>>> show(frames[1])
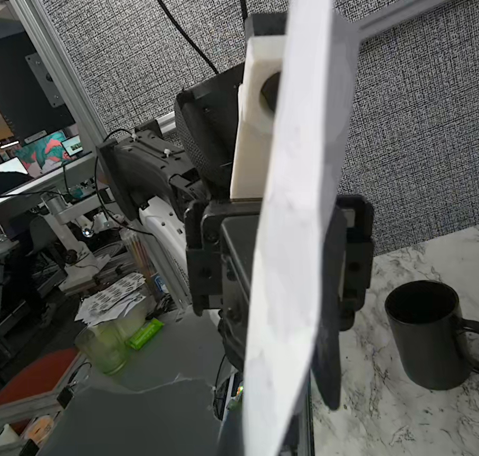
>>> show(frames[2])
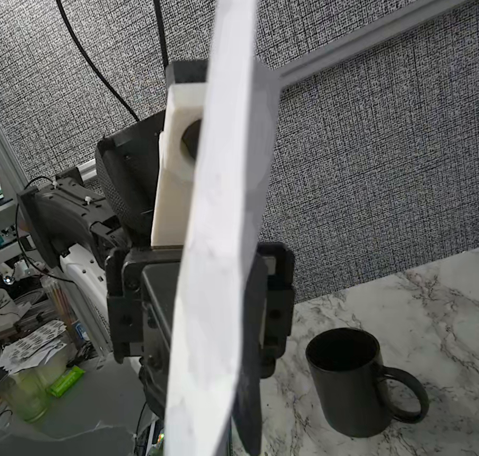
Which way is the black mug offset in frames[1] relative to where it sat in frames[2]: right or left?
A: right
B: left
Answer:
A: right
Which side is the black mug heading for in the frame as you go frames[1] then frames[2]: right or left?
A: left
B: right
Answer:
A: left
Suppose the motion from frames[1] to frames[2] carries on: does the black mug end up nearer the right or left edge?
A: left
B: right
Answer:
A: left
